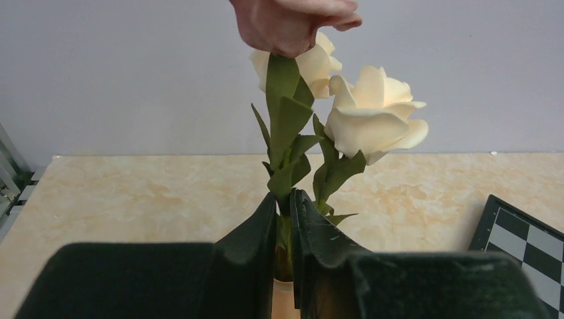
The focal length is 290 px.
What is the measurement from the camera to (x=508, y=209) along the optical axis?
366 mm

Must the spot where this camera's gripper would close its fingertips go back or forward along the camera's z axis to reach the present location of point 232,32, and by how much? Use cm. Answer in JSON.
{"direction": "forward", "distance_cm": 14.3}

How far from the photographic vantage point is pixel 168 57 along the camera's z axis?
29.7 cm

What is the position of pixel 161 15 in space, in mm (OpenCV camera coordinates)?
(-119, -137, 271)

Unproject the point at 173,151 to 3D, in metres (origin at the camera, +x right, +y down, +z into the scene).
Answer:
(-0.149, -0.010, 0.376)

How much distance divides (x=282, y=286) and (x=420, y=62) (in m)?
0.325

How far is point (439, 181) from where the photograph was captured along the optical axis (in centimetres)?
42.1

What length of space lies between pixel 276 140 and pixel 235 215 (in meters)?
0.217

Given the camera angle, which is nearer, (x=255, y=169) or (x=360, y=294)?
(x=360, y=294)

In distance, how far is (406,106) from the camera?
11.6 centimetres

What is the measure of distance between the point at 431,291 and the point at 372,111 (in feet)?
0.300

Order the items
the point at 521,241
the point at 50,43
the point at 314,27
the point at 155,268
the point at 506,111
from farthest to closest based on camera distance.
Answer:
1. the point at 506,111
2. the point at 521,241
3. the point at 50,43
4. the point at 314,27
5. the point at 155,268

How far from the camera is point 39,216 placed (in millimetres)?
288

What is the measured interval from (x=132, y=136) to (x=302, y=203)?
0.995ft

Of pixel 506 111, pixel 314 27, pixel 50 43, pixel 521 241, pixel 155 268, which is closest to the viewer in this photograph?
pixel 155 268

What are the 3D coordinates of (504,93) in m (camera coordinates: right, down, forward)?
(0.317, -0.096, 0.413)

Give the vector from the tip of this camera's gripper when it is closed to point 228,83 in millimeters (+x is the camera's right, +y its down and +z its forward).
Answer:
(-67, -107, 179)

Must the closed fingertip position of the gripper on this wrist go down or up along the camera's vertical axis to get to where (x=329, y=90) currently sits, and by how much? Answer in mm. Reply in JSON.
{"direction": "up", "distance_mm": 50}

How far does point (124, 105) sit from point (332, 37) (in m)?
0.246

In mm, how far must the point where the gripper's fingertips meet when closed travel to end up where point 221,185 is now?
220

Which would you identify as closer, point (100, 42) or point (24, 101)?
point (100, 42)

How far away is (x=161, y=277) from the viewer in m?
0.032

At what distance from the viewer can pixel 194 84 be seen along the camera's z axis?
321 millimetres

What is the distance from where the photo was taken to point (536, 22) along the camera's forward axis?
346mm

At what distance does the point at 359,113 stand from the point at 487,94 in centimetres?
39.9

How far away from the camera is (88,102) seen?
12.31 inches
